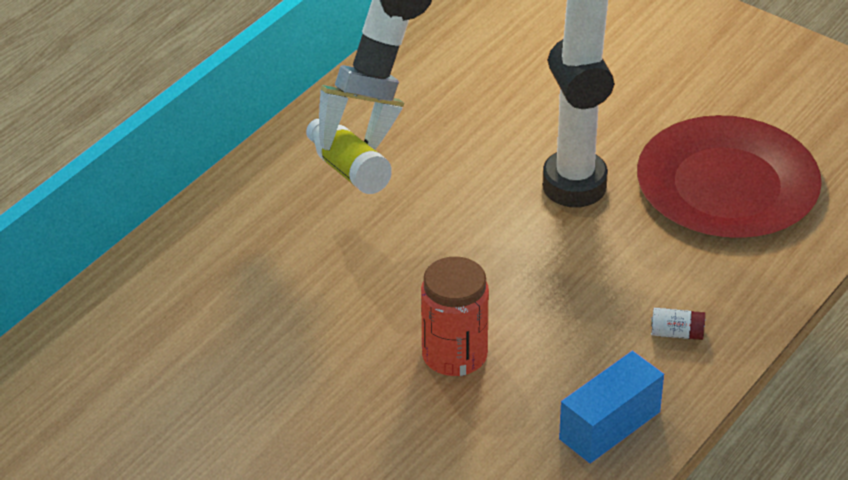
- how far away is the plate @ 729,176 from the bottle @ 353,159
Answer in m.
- The actual distance between the bottle @ 353,159 and the plate @ 729,176 is close to 0.52 meters.
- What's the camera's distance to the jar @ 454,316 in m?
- The jar @ 454,316 lies at roughly 2.29 meters from the camera.
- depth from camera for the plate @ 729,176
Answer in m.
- From where the picture was taken, the plate @ 729,176 is about 2.60 meters away.
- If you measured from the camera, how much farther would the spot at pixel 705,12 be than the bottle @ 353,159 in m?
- Seen from the camera, the spot at pixel 705,12 lies further off than the bottle @ 353,159 by about 0.48 meters.
